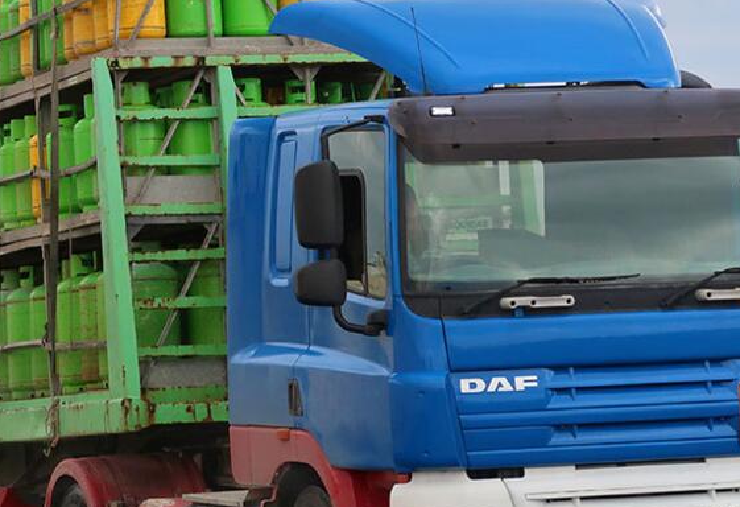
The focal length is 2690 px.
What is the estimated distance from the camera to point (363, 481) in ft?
40.2

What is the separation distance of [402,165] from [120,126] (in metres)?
2.92

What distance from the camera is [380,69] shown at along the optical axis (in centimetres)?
1461

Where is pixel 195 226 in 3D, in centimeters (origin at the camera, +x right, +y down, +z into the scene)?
(-95, -15, 1461)

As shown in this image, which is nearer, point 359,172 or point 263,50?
point 359,172

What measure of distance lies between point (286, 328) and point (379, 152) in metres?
1.32

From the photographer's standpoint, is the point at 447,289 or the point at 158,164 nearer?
the point at 447,289

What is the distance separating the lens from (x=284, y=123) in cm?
1338

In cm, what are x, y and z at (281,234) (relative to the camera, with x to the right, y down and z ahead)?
(-43, -9, 1323)

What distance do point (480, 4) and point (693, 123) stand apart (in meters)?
1.51

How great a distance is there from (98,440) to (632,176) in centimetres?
451

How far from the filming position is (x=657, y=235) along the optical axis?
12.1 metres

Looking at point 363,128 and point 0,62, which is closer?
point 363,128

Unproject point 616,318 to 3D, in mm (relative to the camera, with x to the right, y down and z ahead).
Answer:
(1090, 289, 11938)

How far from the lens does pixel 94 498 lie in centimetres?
1482

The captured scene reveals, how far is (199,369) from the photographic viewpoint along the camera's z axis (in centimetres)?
1458

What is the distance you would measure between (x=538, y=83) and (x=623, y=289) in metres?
1.30

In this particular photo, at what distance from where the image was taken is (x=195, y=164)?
47.8ft

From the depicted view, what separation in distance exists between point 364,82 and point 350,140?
7.66ft

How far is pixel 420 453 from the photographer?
11.8 meters

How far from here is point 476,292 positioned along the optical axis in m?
11.9
